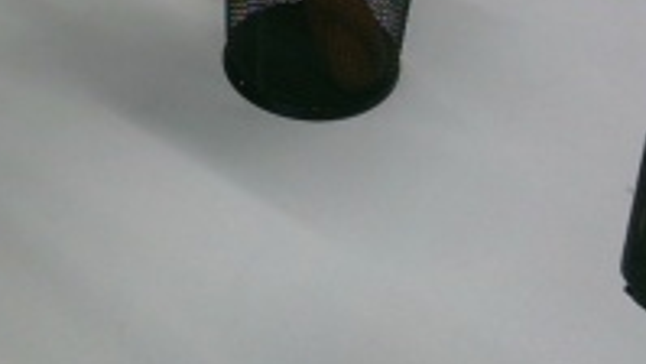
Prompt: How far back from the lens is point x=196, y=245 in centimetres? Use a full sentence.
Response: The picture puts point x=196, y=245 at a depth of 26.1 cm.

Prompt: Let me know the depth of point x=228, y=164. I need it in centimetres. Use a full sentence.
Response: Point x=228, y=164 is at a depth of 28.9 cm.

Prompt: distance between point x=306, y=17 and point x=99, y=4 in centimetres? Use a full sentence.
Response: From point x=306, y=17 to point x=99, y=4 it is 14.1 cm.

